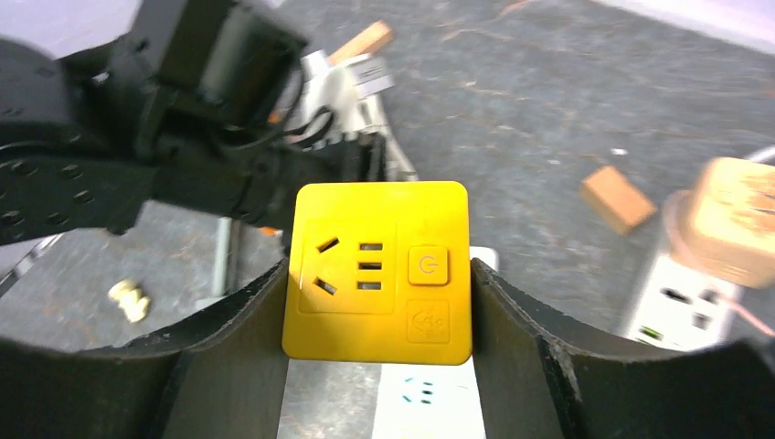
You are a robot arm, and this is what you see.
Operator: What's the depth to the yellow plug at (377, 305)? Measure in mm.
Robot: 120 mm.
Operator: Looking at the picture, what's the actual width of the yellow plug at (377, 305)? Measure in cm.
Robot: 6 cm.
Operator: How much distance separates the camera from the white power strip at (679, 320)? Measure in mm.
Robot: 264 mm.
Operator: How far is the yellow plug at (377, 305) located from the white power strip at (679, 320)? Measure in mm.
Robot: 250 mm.
